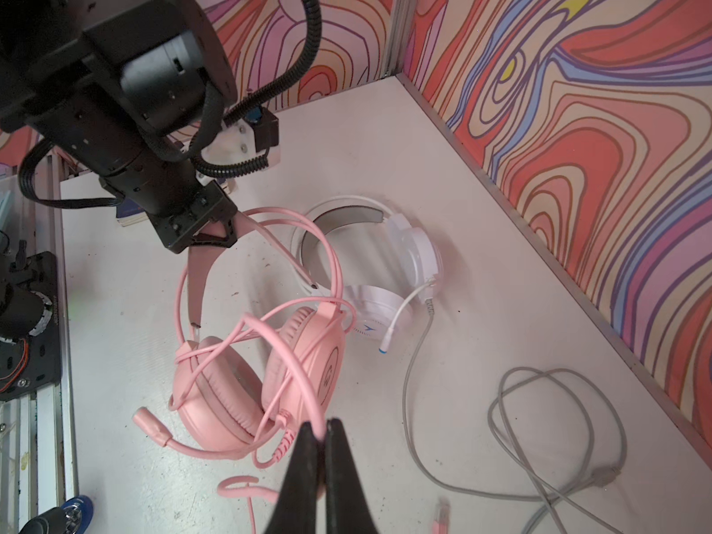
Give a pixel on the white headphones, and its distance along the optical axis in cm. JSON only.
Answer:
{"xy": [411, 249], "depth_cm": 40.7}

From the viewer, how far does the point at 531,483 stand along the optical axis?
383 mm

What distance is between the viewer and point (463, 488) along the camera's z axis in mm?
370

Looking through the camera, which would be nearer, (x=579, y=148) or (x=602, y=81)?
(x=602, y=81)

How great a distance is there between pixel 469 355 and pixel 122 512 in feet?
1.525

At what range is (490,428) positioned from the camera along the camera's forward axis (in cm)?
39.7

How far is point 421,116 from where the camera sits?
639 mm

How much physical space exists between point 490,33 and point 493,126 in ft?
0.439

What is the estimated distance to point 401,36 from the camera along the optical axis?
66.4 cm

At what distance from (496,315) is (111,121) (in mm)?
491

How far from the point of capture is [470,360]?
1.430 feet

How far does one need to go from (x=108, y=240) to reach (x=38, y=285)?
0.108 m

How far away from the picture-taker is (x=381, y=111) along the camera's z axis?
633mm

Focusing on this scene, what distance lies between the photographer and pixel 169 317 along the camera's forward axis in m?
0.412

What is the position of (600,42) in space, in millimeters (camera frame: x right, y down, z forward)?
(295, -258, 403)

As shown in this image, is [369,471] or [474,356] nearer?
[369,471]

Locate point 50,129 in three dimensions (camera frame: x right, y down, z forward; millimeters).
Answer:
(-181, -77, 157)

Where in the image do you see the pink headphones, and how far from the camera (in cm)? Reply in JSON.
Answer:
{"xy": [226, 402], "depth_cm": 22.9}

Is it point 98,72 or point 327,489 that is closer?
point 327,489
